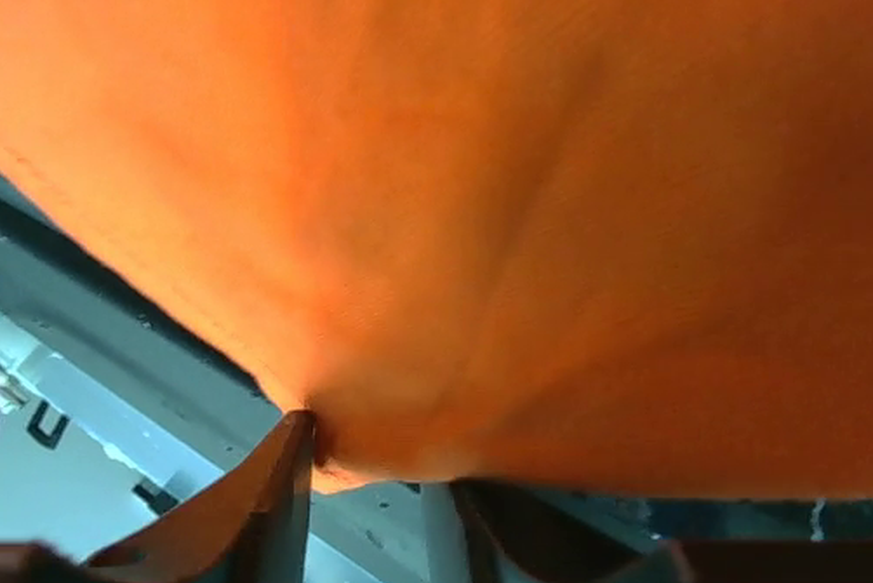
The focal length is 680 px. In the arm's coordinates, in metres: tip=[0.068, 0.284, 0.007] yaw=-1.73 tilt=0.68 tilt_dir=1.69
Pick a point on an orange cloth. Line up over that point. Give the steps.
Orange cloth: at (536, 195)
Where the gripper would land: (364, 426)
Error right in the picture: about 0.021 m
Error up in the picture: about 0.084 m
Picture right, in the arm's axes = (cos(yaw), sin(yaw)) = (cos(-1.73), sin(-1.73)) = (-0.159, -0.987)
Picture up, in the arm's axes = (-sin(yaw), cos(yaw)) = (0.987, -0.159)
Move = error right * picture right + error up * picture up = 0.021 * (-0.159, -0.987) + 0.084 * (0.987, -0.159) = (0.080, -0.034) m
Target = tip + move = (0.068, 0.284) + (0.080, -0.034) = (0.148, 0.250) m
Length of the move = sqrt(0.080^2 + (-0.034)^2) = 0.087 m
Already lined up (within 0.02 m)? 0.087 >= 0.02, so no
